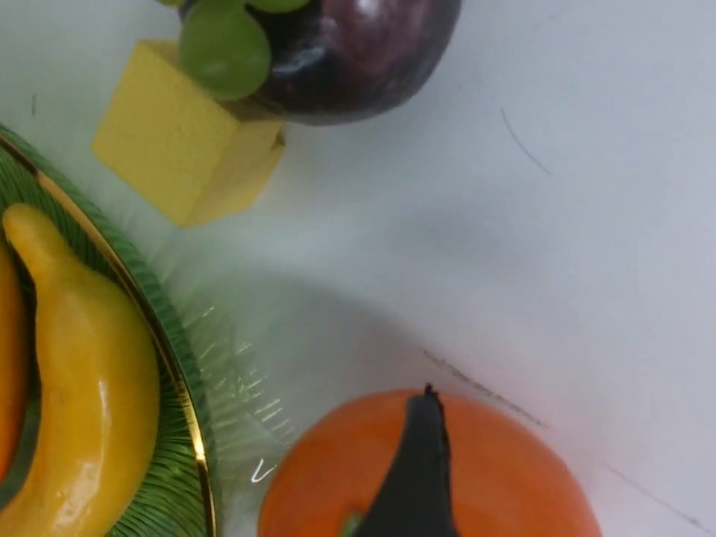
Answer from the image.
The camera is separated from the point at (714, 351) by 17.1 centimeters.
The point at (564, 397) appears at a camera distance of 18.9 centimeters.
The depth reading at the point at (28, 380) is 23.6 centimeters.
